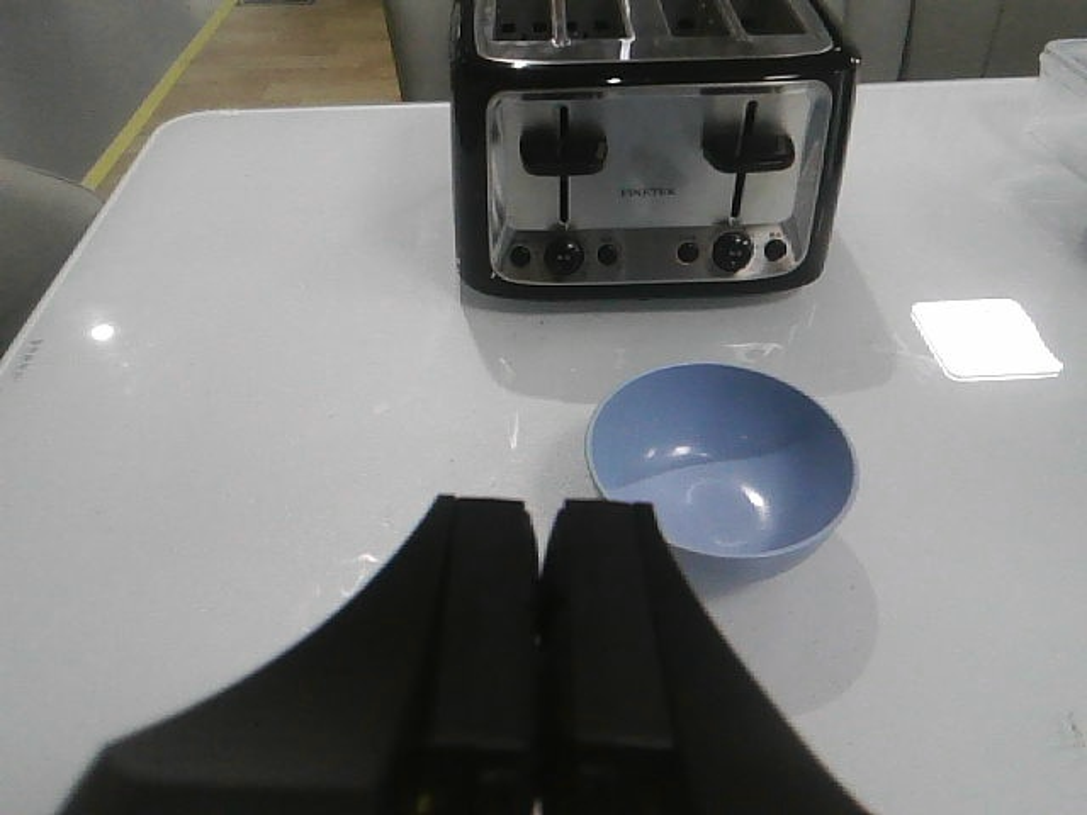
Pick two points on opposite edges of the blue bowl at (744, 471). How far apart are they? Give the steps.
True span ≈ 13.4 cm
Edge pixels: (594, 418), (848, 503)
Span in pixels = √((848 − 594)² + (503 − 418)²) = 268 px
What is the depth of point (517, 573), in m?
0.098
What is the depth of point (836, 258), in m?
0.651
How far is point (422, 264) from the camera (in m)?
0.657
